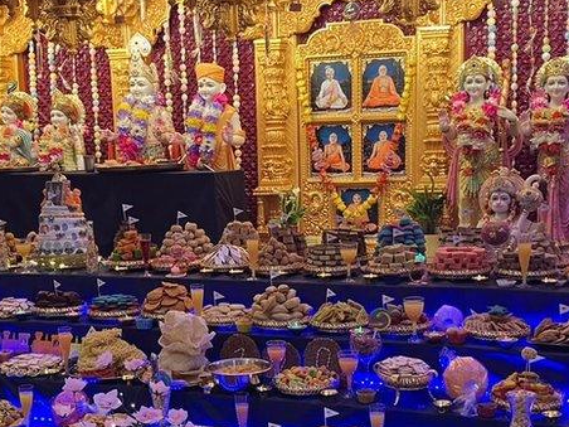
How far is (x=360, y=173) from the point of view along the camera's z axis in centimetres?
805

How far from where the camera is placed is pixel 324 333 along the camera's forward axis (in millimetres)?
4404

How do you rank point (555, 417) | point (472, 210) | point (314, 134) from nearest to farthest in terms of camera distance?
point (555, 417) → point (472, 210) → point (314, 134)

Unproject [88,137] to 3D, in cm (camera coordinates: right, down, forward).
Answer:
(-204, -79, 918)

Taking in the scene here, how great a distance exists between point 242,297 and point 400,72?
3658mm

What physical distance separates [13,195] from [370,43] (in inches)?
134

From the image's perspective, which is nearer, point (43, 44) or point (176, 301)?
point (176, 301)

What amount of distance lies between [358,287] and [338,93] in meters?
3.73

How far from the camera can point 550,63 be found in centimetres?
608

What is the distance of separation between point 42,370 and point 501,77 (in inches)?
160

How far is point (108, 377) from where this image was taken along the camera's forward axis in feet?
14.4

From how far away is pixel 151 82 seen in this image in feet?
25.5

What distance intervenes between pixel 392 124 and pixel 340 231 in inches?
94.5

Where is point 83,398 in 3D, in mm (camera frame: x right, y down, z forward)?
(-977, 899, 4305)

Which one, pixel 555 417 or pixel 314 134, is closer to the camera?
pixel 555 417

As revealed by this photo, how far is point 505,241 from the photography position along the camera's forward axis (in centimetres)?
495

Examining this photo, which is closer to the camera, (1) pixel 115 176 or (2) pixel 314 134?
(1) pixel 115 176

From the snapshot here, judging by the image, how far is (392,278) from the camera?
15.5 ft

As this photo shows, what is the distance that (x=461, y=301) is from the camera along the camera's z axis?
4.46 m

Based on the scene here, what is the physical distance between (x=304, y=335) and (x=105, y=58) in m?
5.46

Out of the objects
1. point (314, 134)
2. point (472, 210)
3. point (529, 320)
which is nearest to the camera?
point (529, 320)

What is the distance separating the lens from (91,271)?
545 centimetres

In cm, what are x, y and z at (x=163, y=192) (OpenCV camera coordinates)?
(-94, -17, 682)
